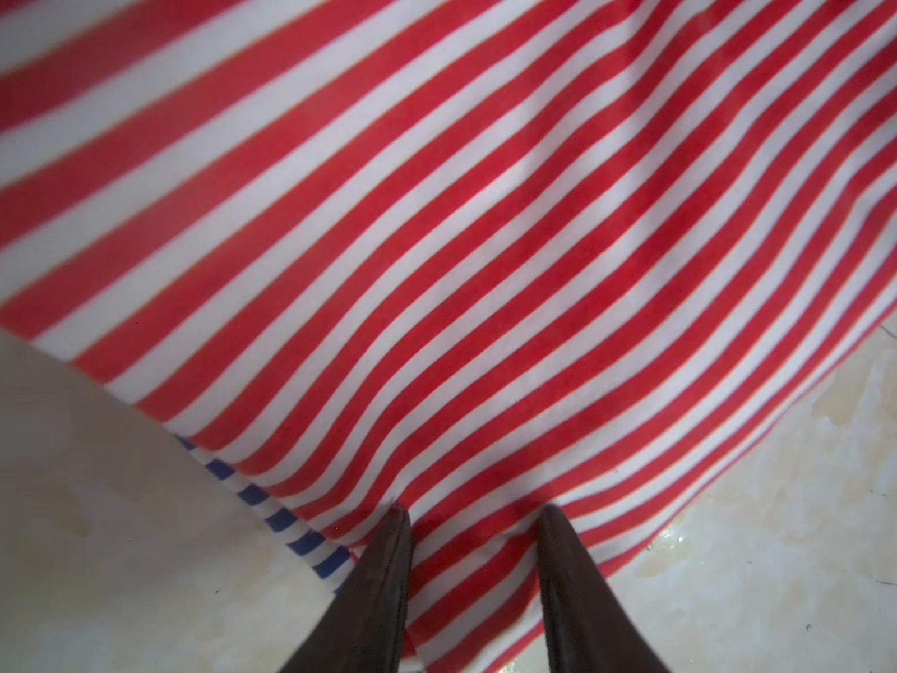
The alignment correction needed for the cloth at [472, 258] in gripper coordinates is 2 mm to the right and 61 mm up.
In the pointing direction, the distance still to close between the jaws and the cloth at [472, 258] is 25 mm.
